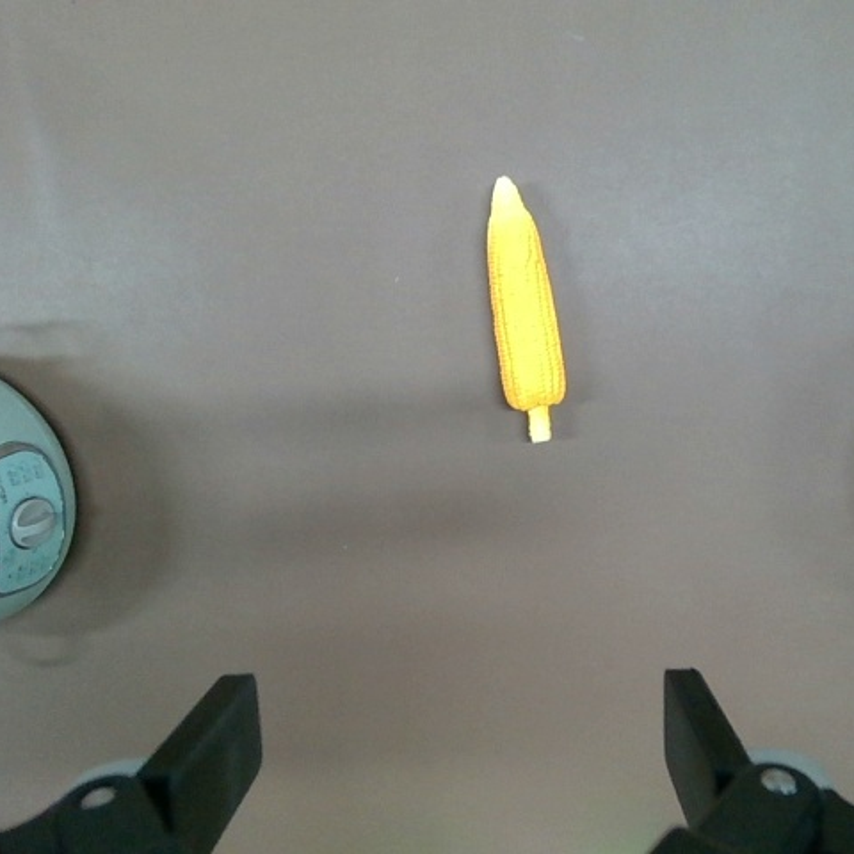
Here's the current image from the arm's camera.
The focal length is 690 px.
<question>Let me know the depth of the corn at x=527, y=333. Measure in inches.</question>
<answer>20.8 in.</answer>
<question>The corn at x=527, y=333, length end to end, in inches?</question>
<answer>8.2 in.</answer>
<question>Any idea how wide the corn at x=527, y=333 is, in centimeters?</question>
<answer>4.5 cm.</answer>
